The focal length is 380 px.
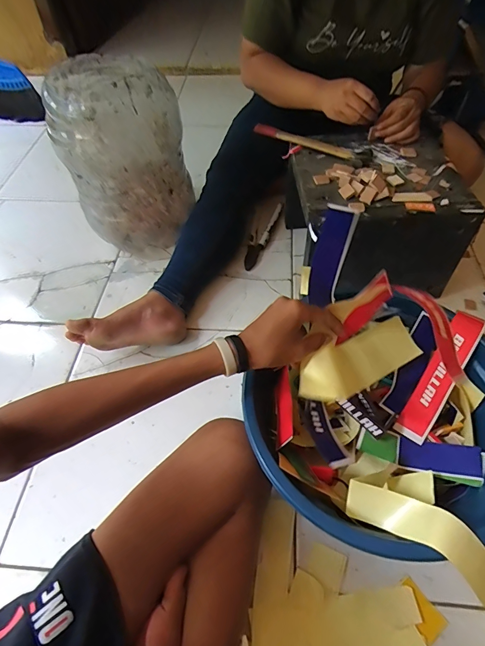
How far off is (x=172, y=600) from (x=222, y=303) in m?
0.492

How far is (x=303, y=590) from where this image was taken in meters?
0.472

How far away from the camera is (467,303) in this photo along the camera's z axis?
73.3 cm

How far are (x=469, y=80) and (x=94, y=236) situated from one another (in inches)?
43.06

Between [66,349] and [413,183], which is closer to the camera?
[413,183]

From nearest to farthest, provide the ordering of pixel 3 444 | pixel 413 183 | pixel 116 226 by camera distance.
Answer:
pixel 3 444 → pixel 413 183 → pixel 116 226

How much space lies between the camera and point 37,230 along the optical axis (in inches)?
43.36

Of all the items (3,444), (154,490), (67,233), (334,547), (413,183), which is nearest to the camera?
(3,444)

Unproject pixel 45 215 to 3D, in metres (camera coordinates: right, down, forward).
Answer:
(-0.569, -0.310, 1.086)

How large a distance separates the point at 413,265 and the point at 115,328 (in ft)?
1.734

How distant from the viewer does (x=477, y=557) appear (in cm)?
37.6

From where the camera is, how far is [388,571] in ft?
1.576

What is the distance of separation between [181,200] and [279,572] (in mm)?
696

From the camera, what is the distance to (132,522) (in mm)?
436

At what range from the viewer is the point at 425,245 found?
636 mm

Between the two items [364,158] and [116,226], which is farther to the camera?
[116,226]

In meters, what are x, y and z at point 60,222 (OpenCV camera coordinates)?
(-0.523, -0.289, 1.079)

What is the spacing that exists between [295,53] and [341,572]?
931mm

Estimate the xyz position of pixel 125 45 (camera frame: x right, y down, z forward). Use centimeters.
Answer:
(-46.4, -110.5, 149.2)

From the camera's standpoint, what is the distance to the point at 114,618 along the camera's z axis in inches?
15.30

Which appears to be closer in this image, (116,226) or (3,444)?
(3,444)

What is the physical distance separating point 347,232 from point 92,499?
1.738ft

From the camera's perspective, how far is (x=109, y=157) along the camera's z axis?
643 mm
